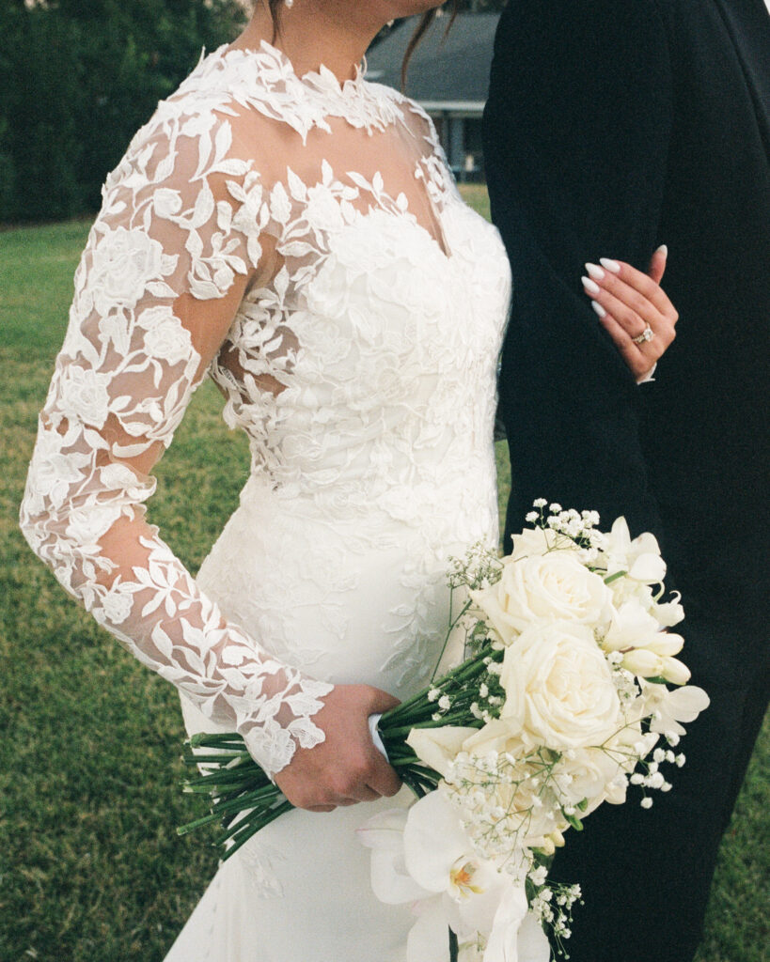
what is distance of the long lace sleeve at (x=136, y=412) to the camera
I need it in inches. Number only. Answer: 37
How distant is the white rose at (x=543, y=595) from the bundle of stems at (x=394, y=728) (inches)? Number only. Answer: 7
how far apart the spot at (x=182, y=615) and the long lace sleeve at (x=136, y=412)
I need it in inches. Number only. Answer: 6
At what distance from the camera does the bundle of stems at (x=394, y=728) appear (inches)? Number only. Answer: 39
